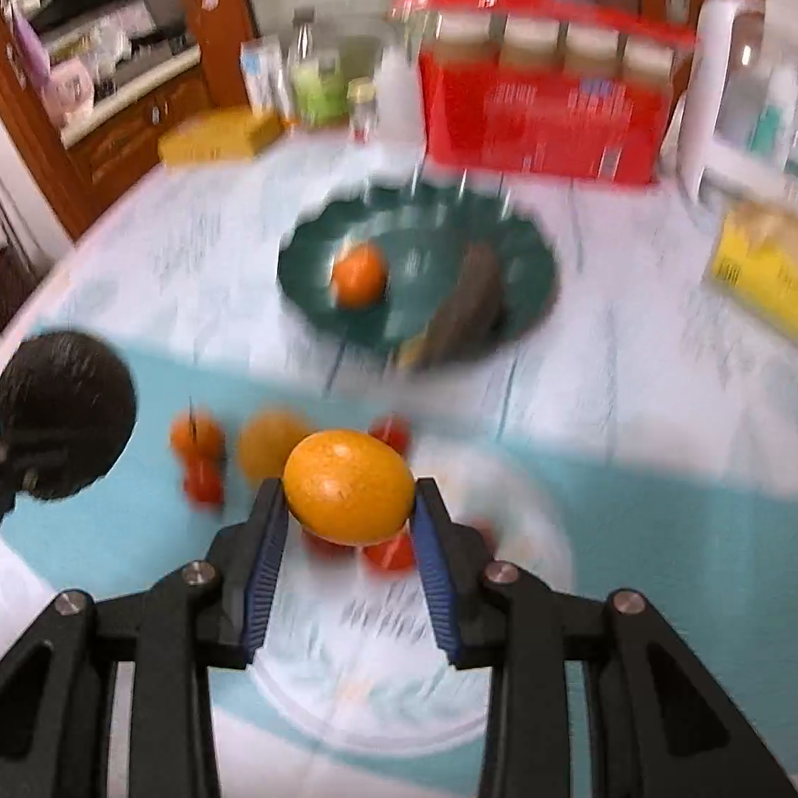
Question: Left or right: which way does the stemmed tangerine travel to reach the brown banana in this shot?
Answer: Right.

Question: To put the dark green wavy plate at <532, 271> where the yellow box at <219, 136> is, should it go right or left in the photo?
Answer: Left.

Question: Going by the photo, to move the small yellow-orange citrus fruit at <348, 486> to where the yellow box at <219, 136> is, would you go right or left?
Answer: Left.

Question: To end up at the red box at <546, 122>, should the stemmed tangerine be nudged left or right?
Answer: Right.

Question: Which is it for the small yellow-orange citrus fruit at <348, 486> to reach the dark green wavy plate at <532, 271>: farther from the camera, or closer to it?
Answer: Farther.

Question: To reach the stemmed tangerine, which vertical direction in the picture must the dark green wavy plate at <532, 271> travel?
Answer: Down.

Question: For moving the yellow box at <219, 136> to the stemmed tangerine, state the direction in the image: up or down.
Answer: Down.

